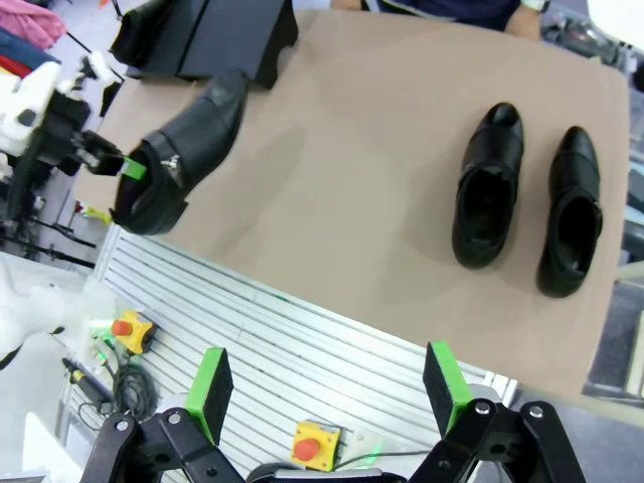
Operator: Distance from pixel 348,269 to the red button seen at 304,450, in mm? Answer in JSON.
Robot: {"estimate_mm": 310}
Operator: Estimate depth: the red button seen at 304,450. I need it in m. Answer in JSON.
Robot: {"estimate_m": 0.543}
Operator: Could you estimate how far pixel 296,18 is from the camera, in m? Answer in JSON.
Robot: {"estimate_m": 0.706}
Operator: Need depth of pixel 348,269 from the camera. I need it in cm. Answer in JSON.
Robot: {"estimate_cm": 55.2}
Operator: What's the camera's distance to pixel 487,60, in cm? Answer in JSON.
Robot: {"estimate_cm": 55.5}
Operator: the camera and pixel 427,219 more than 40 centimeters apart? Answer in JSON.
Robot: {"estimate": true}
